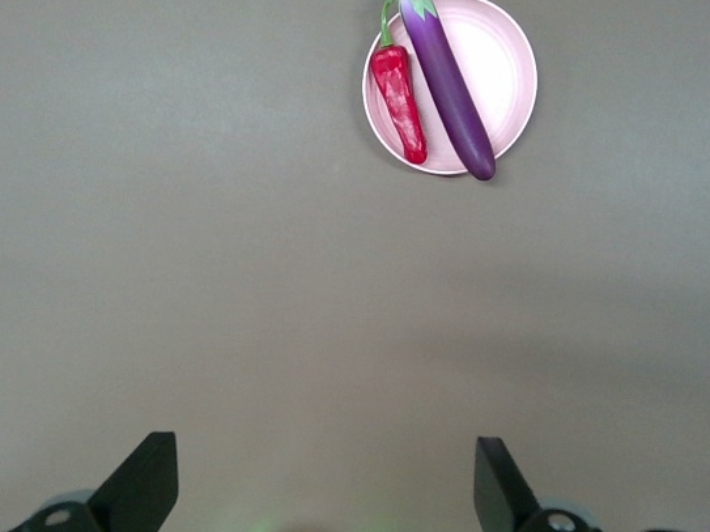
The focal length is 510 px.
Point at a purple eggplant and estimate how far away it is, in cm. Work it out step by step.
Position in the image: (446, 83)
Edge pixels: (424, 75), (455, 63)
Span in the image = √((455 - 424)² + (75 - 63)²) = 33 px
Real span ≈ 3.6 cm
Distance from the camera = focal length · real span / span in the image = 510 · 3.6 / 33 = 55.6 cm
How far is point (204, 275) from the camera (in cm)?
65.9
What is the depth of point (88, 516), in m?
0.106
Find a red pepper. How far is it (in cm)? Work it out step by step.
Position in the image: (390, 60)
Edge pixels: (381, 26), (410, 160)
Span in the image = √((410 - 381)² + (160 - 26)²) = 137 px
Real span ≈ 15.2 cm
Distance from the camera = focal length · real span / span in the image = 510 · 15.2 / 137 = 56.6 cm
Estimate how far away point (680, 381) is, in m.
0.653
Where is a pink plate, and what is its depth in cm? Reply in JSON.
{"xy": [492, 50], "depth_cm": 58.7}
